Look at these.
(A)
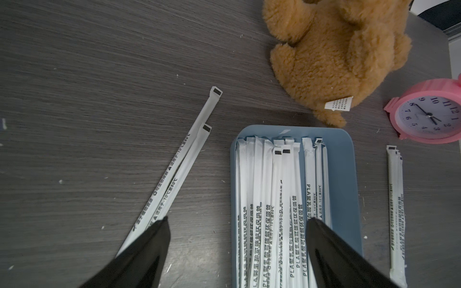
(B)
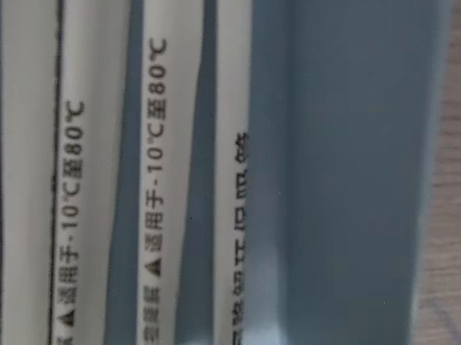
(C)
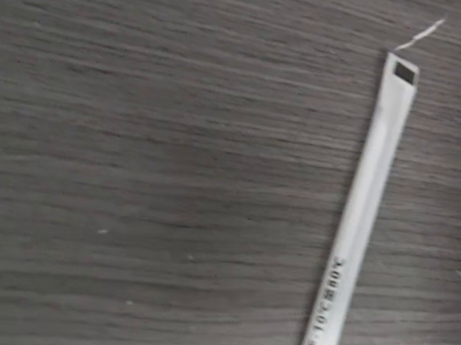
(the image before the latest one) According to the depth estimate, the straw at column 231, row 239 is 9.9 cm from the camera.
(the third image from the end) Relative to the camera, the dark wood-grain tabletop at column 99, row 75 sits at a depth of 17.8 cm.
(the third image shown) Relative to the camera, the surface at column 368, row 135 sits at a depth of 16.5 cm.
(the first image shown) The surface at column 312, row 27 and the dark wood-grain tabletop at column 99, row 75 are 26.5 cm apart.
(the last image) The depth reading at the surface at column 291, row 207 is 16.1 cm.
